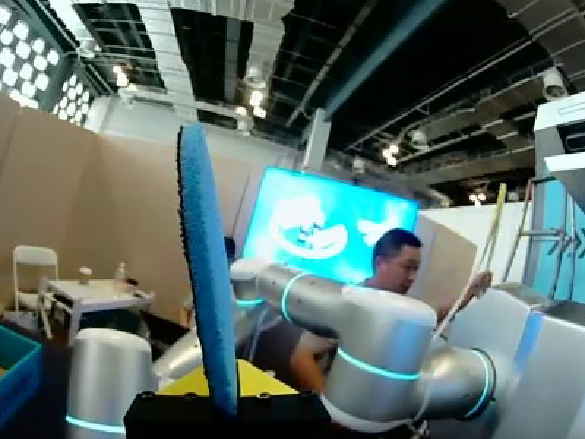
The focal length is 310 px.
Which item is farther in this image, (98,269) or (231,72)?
(231,72)

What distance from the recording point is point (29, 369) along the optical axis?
0.489m

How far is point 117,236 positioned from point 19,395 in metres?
2.011

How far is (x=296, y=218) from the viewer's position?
1.995 m

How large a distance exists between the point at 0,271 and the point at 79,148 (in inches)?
51.46

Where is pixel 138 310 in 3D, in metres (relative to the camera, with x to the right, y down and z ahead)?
(-1.102, 0.663, 1.969)

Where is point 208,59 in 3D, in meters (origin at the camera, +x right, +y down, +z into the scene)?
(-1.630, -3.468, 5.824)

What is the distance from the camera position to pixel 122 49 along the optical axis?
5.297 metres

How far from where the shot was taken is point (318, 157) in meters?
6.538

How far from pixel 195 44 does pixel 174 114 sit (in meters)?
2.415

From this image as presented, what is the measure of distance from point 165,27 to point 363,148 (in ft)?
17.801

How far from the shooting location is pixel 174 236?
7.469 feet

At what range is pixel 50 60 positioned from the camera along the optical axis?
448.3 cm

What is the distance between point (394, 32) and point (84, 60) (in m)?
6.797

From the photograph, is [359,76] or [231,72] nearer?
[359,76]

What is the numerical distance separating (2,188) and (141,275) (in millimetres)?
1371

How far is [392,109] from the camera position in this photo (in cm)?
584.6

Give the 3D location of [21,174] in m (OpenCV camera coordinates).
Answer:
(-2.069, -0.408, 1.707)

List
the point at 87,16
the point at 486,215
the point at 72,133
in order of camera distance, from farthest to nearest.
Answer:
the point at 87,16, the point at 486,215, the point at 72,133

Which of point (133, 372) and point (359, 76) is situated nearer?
point (133, 372)

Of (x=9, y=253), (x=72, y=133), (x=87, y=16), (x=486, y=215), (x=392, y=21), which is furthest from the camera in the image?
(x=87, y=16)

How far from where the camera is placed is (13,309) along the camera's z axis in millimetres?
1709

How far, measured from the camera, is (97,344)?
0.879ft
